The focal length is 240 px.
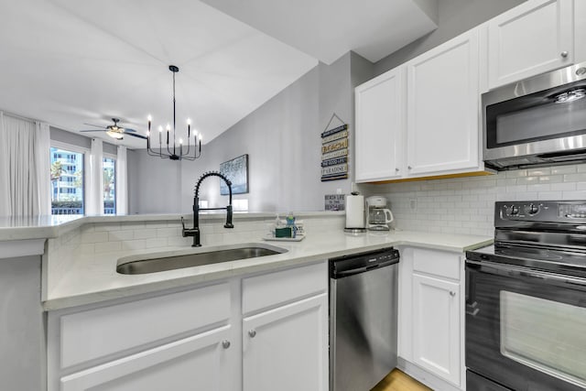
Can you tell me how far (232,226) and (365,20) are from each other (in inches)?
73.2

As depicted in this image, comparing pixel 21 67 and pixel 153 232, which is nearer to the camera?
pixel 153 232

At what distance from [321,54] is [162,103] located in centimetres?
285

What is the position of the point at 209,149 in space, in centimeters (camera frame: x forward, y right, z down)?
(624, -218, -119)

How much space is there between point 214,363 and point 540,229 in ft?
5.91

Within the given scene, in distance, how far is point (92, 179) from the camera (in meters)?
5.48

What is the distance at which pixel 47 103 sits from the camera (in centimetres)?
372

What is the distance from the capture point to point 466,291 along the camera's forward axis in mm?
1229

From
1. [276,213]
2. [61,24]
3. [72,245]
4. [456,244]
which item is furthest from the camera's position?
[61,24]

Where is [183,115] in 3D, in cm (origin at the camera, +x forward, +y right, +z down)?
(441, -202, -147)

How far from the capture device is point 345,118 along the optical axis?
2275 mm

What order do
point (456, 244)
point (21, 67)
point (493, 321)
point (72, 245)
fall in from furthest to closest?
point (21, 67)
point (456, 244)
point (493, 321)
point (72, 245)

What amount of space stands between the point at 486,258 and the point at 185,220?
156 centimetres

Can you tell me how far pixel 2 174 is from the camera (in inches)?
156

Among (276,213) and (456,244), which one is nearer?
(456,244)

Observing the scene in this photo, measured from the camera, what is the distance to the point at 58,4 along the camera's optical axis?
1.91 metres

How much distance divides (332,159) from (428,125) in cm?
91

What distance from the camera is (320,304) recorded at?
1.15 m

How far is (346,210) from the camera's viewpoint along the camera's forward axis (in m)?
2.05

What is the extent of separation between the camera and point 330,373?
1.19 m

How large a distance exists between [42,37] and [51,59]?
47 cm

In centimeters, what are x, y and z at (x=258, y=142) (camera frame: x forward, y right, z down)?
(402, -58, -89)
